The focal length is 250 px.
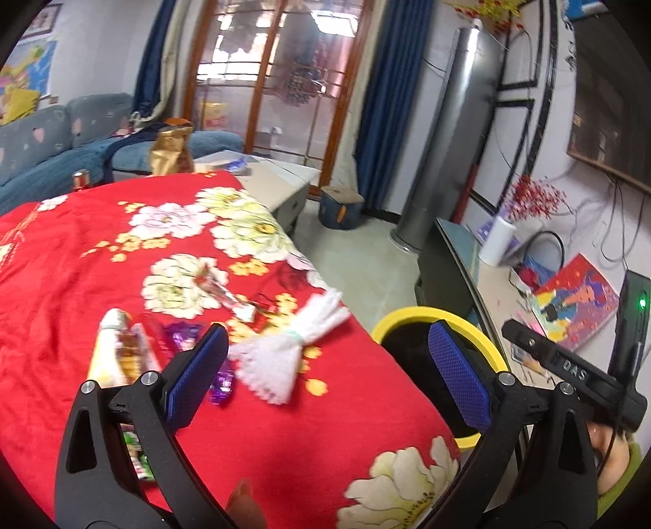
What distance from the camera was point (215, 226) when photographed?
380 mm

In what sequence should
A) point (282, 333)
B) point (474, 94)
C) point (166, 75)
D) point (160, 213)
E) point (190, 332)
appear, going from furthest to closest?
1. point (166, 75)
2. point (474, 94)
3. point (160, 213)
4. point (282, 333)
5. point (190, 332)

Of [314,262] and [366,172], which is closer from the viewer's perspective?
[314,262]

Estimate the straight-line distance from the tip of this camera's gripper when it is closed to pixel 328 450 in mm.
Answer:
117

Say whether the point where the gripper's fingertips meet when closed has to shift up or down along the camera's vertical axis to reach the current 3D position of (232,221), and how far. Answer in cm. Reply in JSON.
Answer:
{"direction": "up", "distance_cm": 9.9}

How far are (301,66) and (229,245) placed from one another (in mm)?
2291

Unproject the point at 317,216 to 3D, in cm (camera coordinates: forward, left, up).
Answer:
(190.4, 5.4, 33.0)

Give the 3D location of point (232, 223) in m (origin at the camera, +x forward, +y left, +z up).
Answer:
(0.398, 0.154, 0.061)

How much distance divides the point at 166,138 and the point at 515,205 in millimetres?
1404

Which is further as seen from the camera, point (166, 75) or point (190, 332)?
point (166, 75)

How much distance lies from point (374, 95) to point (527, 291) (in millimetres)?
1617

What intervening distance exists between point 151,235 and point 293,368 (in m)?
0.306

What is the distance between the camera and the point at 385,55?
1352 mm

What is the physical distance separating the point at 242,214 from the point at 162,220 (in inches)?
6.06

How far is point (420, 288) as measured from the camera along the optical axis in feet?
4.239

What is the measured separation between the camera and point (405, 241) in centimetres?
180.8

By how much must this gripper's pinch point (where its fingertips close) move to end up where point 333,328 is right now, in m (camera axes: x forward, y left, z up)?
(0.141, -0.010, -0.042)

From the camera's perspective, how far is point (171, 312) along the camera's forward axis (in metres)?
0.235

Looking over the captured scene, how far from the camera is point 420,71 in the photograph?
146.3 centimetres

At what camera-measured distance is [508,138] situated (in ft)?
3.717

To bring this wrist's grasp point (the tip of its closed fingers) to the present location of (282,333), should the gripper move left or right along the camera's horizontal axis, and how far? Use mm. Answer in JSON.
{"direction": "left", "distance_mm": 39}

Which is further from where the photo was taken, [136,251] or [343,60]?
[343,60]

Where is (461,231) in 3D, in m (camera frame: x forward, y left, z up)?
(1.125, -0.685, 0.139)

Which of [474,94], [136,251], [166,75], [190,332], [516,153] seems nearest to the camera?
[190,332]

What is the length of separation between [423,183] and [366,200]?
49.9cm

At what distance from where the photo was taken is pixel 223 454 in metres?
0.133

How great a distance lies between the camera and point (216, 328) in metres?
0.099
